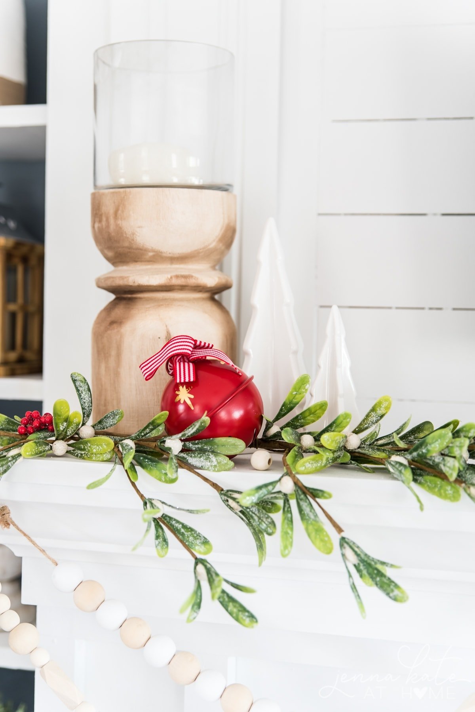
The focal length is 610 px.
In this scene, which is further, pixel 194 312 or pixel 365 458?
pixel 194 312

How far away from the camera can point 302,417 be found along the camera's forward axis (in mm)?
534

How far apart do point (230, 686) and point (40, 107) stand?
28.6 inches

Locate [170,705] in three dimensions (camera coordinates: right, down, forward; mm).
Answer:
(-72, 374, 650)

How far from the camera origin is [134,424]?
604 mm

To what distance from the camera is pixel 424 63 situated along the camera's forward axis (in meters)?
0.75

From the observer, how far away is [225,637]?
2.00ft

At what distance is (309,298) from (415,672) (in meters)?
0.43

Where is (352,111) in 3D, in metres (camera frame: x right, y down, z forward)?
(0.15, -0.31, 0.77)

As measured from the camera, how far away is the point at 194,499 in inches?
20.2

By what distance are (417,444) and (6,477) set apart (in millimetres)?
353

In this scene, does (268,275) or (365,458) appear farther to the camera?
(268,275)

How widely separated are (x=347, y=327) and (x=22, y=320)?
491 mm

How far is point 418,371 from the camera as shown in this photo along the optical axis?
76 cm

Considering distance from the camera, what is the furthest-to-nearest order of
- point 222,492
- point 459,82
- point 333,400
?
point 459,82
point 333,400
point 222,492

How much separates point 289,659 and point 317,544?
22 cm

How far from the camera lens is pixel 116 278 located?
615 millimetres

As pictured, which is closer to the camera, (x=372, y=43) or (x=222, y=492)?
(x=222, y=492)

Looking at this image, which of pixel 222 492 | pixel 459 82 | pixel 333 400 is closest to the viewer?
pixel 222 492

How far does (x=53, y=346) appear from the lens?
821 millimetres

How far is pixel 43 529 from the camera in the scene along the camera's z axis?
1.86ft

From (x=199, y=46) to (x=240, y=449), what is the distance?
445mm

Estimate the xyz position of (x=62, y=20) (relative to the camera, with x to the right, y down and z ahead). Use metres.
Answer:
(-0.23, -0.44, 0.80)
